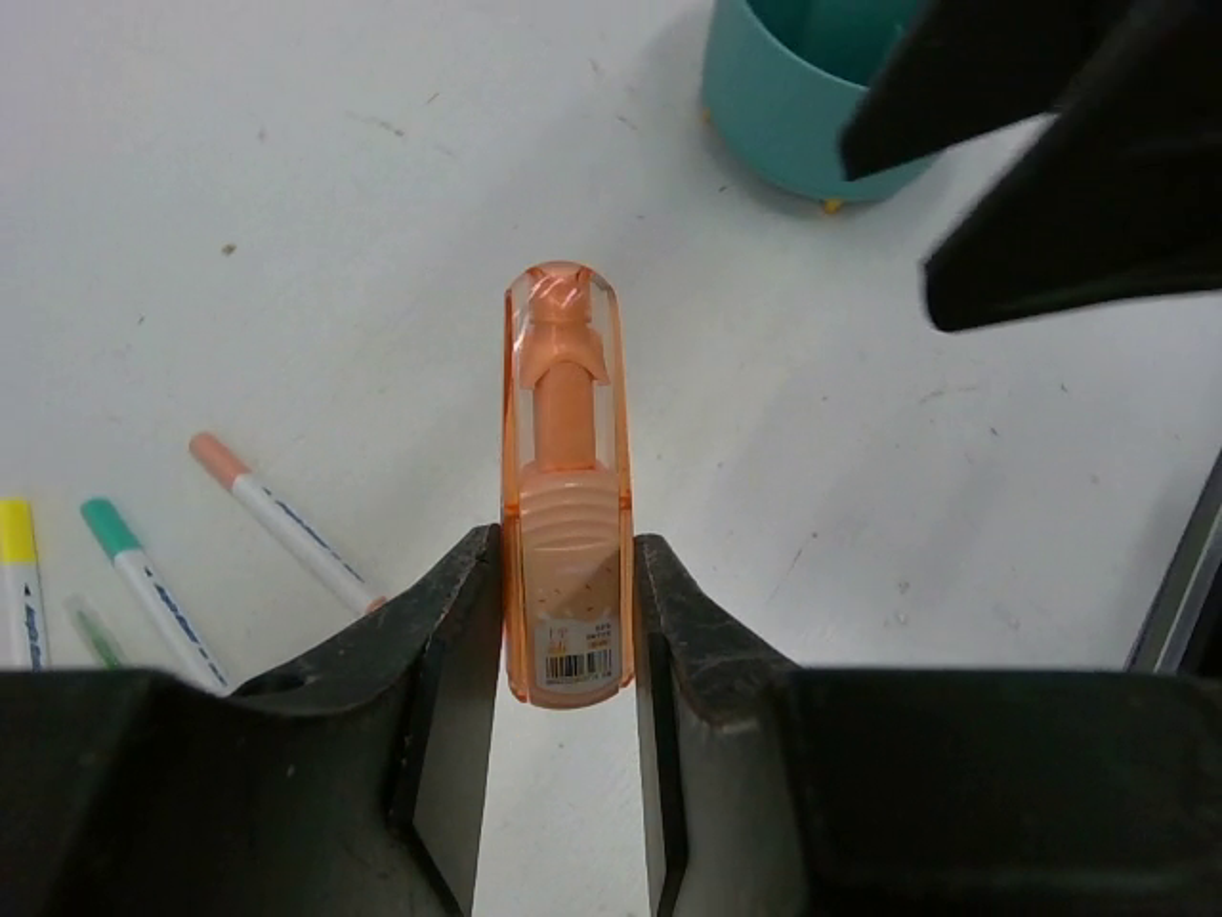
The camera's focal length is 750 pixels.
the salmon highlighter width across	2.4 cm
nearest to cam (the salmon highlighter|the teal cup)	the salmon highlighter
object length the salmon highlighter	8.4 cm
